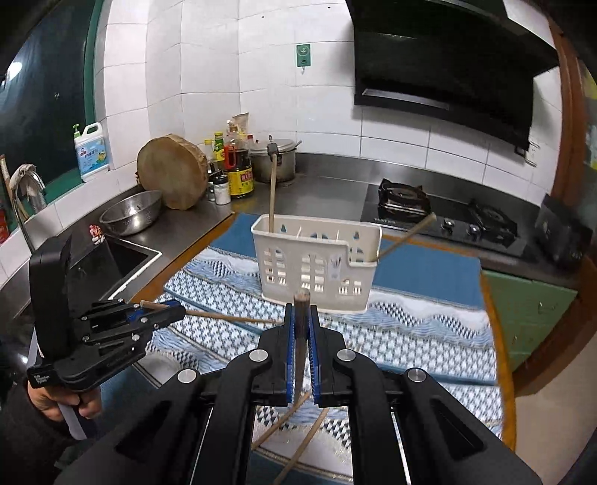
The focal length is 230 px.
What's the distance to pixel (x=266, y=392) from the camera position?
Looks like 0.062 meters.
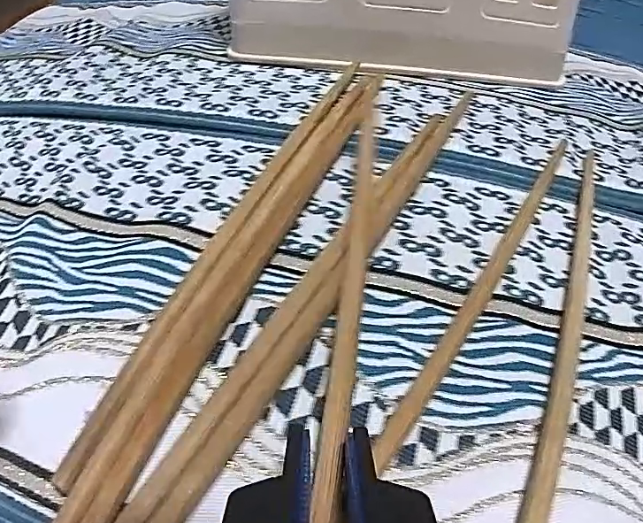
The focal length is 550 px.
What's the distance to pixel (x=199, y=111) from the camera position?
Looks like 0.247 meters.
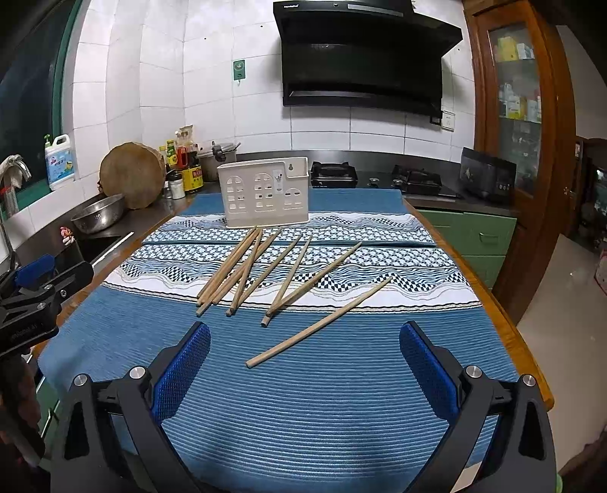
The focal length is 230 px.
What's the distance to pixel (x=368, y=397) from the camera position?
Looks like 0.184 meters.
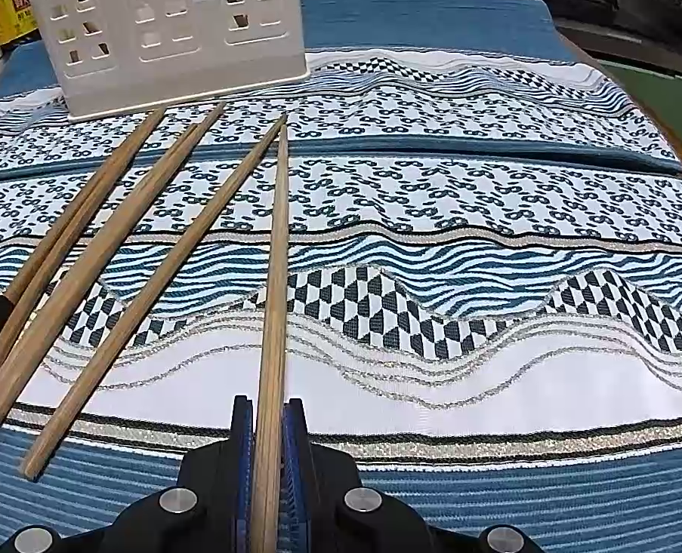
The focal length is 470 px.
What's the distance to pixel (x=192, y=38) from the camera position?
Looks like 0.277 meters.
